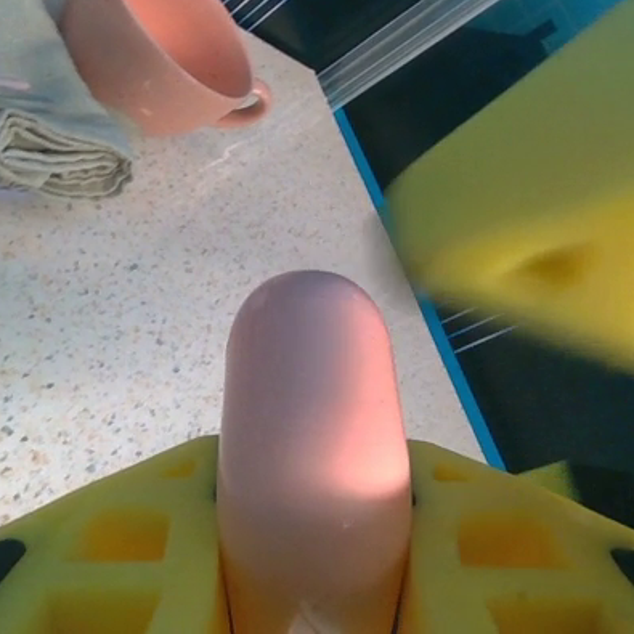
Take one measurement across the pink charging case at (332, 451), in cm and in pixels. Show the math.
Actual size ≈ 2.0 cm
Opposite edges: (219, 451), (408, 451)
Size in the image = 408 - 219 = 189 px
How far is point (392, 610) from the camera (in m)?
0.061
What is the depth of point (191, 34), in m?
0.410
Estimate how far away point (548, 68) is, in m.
0.062
